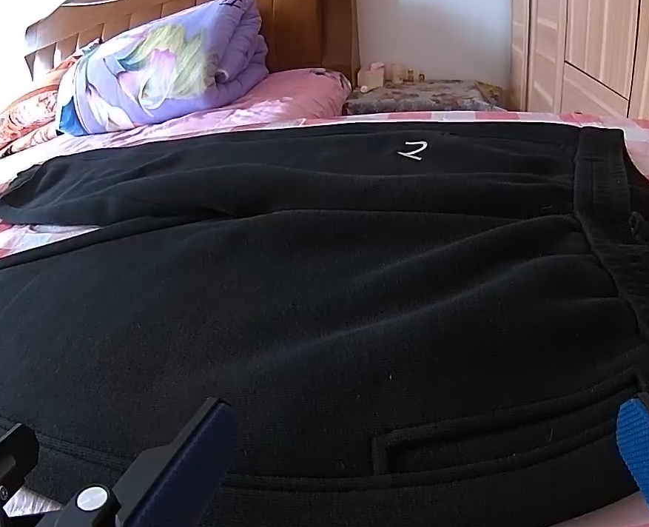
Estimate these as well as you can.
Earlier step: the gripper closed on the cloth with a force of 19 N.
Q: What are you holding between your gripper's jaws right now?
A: Nothing
Q: I'm trying to tell which is farther from the camera, the spot at (584, 395) or the spot at (95, 377). Reply in plain English.
A: Looks like the spot at (95, 377).
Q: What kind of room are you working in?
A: I am working in a bedroom.
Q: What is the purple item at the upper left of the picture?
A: It is a folded quilt or blanket with a printed design.
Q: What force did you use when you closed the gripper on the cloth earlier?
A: I closed the gripper on the cloth with a force of 19 N.
